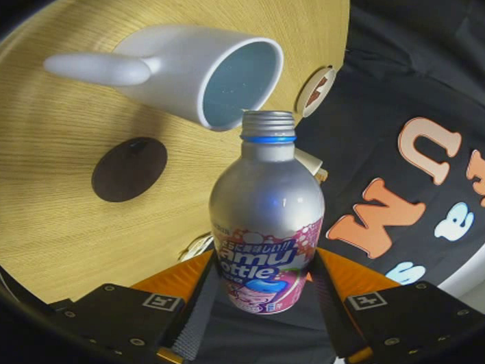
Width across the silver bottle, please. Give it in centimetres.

6

